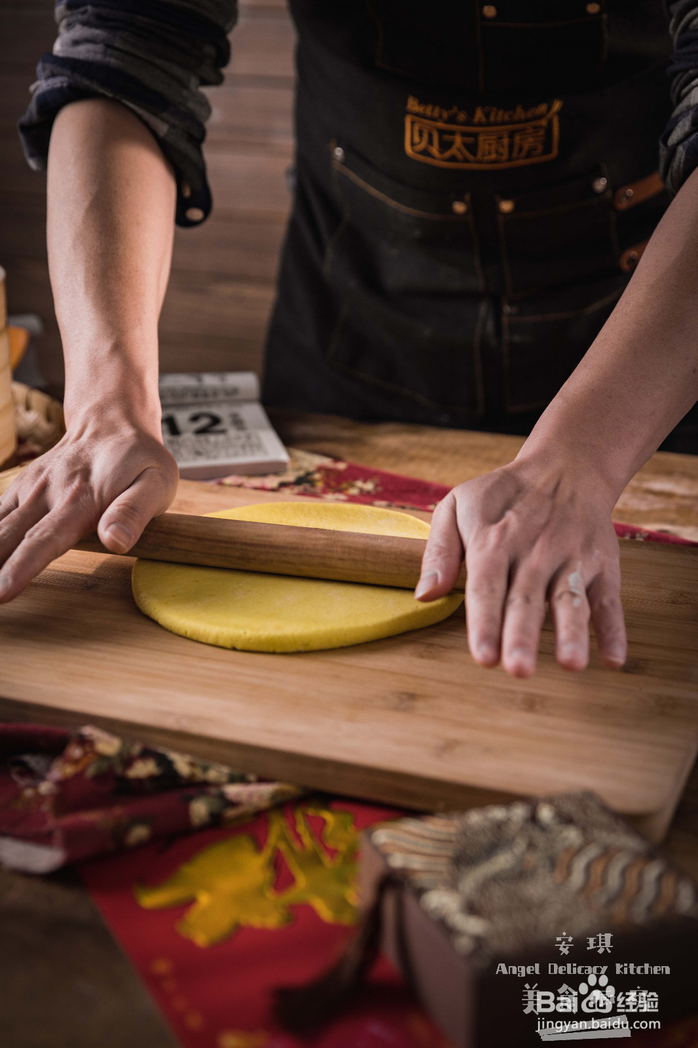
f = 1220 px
Find out if the wooden rolling pin is farther than 30 cm from the camera
Reply YES or NO.
=> YES
Please tell me the depth of point (282, 839) as seen from the camera. (in cm)
=> around 59.0 cm
How far back from the lens is the yellow dough scrap, in cm?
=> around 73.7 cm
